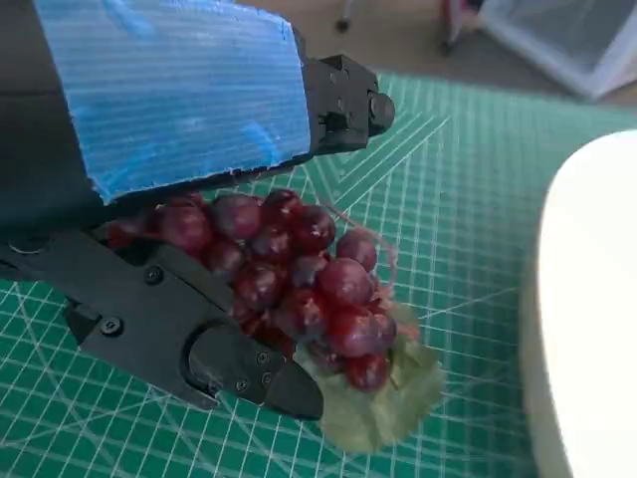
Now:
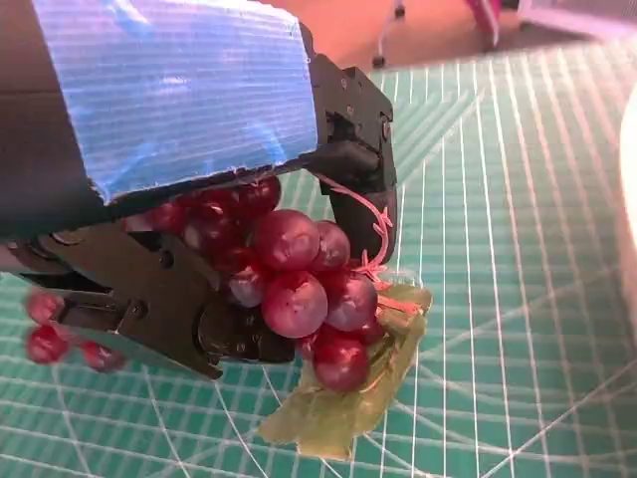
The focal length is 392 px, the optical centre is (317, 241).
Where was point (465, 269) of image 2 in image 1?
[410, 272]
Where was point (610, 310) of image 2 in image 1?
[507, 321]
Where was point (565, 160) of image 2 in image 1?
[500, 196]
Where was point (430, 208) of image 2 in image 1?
[389, 215]
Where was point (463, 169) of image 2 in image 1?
[421, 185]
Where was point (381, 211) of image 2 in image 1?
moved
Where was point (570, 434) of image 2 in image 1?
[463, 405]
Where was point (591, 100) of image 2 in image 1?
[529, 148]
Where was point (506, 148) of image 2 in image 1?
[458, 175]
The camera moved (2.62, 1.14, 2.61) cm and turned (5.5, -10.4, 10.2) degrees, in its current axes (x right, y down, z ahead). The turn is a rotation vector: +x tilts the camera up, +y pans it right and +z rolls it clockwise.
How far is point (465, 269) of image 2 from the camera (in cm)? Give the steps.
Match in image 1: (410, 272)
Lens distortion: small
Without the rotation = (410, 272) rotated by (-5.5, 10.4, -10.2) degrees = (499, 288)
Parallax in x = 499 − 465 = 34 px
Pixels from centre = 499 − 317 = 182 px
Depth = (focal length × move right − pixels from centre × move ahead) / parallax = (392 × 2.62 − 182 × 2.61) / 34 = (1027.04 − 475.02) / 34 = 552.02 / 34 = 16.2 cm
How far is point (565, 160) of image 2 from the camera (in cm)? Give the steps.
Match in image 1: (500, 196)
Lens distortion: small
Without the rotation = (500, 196) rotated by (-5.5, 10.4, -10.2) degrees = (584, 189)
Parallax in y = 189 − 160 = 29 px
Pixels from centre = 189 − 241 = -52 px
Depth = (focal length × move down − pixels from centre × move ahead) / parallax = (392 × 1.14 − (-52) × 2.61) / 29 = (446.88 − (-135.72)) / 29 = 582.6 / 29 = 20.1 cm
